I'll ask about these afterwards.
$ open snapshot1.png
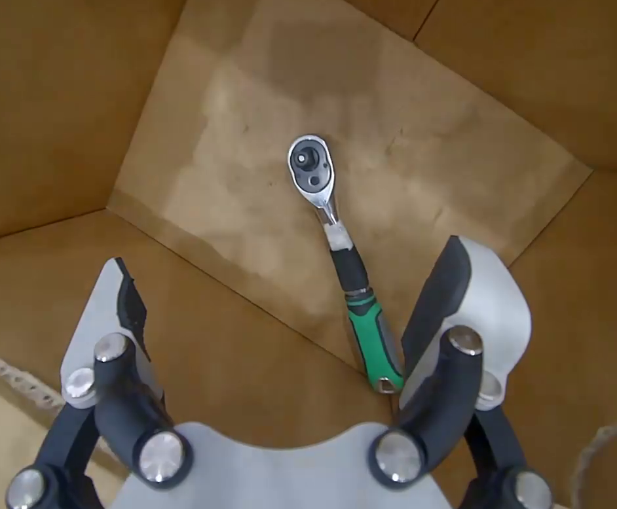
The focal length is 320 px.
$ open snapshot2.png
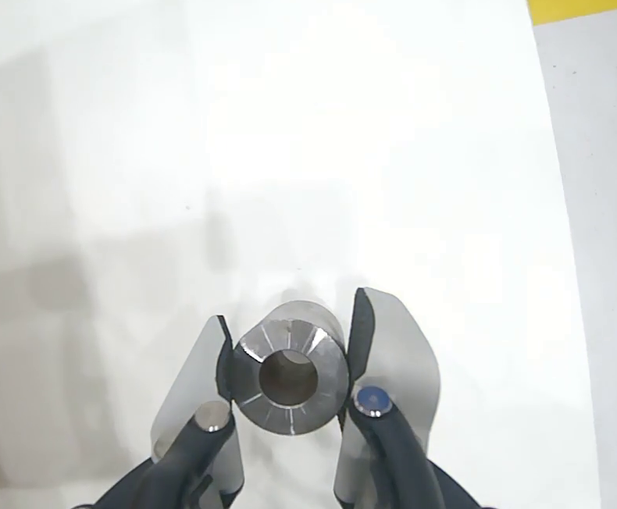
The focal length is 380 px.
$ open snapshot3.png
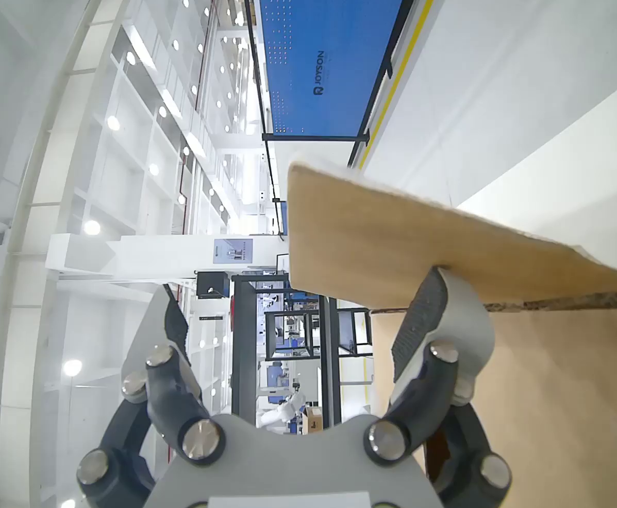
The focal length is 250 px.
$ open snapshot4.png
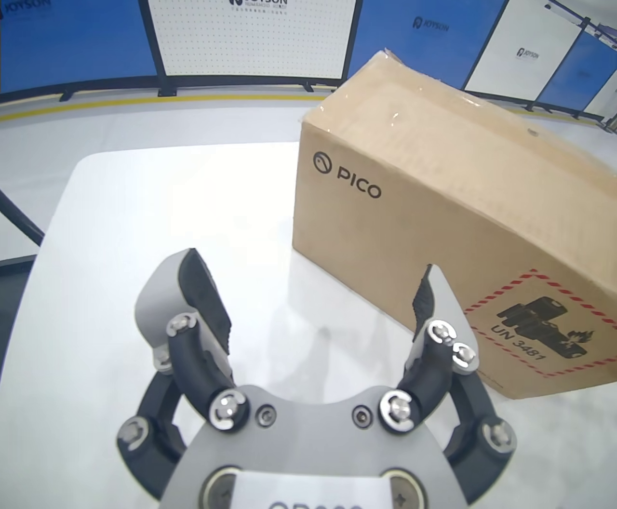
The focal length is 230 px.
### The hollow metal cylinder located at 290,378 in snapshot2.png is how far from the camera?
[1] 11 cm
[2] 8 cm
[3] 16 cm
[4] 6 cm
1

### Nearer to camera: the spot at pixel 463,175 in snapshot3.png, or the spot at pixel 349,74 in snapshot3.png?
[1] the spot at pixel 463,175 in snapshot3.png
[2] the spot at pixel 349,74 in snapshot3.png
1

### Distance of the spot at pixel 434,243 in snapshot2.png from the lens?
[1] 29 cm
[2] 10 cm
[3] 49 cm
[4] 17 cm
4

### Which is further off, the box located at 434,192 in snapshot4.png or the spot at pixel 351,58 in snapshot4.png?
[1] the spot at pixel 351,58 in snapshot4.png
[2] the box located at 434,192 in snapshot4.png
1

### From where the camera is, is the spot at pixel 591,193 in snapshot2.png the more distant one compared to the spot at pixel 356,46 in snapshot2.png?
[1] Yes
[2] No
1

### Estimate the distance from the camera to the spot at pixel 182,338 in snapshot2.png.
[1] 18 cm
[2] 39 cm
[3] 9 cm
1

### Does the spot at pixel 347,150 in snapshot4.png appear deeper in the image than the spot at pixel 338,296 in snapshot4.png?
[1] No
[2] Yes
1

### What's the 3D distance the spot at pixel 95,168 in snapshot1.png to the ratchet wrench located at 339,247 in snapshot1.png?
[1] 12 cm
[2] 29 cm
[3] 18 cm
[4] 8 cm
3

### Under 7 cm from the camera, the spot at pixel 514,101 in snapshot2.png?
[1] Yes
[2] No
2

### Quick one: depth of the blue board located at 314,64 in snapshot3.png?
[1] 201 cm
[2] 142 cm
1

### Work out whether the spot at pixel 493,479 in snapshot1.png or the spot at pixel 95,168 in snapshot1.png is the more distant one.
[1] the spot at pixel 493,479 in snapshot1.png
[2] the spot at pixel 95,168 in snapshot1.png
2

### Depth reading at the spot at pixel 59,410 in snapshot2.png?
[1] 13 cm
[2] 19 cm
2

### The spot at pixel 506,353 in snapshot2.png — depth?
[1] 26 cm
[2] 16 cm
2

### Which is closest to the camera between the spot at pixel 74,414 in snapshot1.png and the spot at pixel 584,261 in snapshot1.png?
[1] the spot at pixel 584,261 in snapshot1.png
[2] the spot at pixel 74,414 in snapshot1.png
2

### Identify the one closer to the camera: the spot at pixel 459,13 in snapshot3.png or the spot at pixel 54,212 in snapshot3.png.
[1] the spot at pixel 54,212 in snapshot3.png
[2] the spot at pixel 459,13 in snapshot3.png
2

